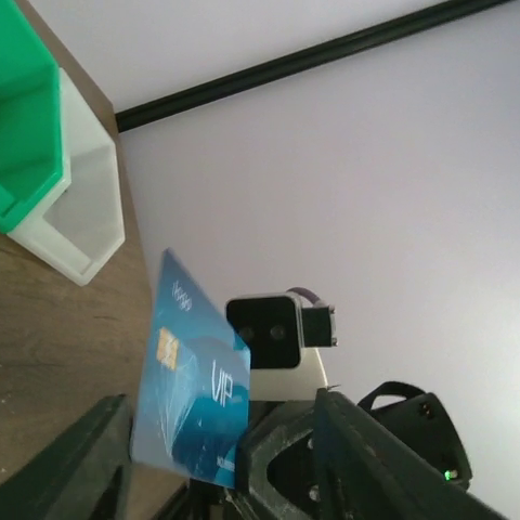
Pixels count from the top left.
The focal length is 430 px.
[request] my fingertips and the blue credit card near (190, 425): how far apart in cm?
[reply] 2.7 centimeters
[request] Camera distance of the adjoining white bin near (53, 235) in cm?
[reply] 38.4 centimeters
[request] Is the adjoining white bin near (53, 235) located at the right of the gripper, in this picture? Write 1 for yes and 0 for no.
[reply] 0
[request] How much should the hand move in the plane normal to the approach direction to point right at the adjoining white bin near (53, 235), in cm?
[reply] left 15.2 centimeters / down 6.7 centimeters
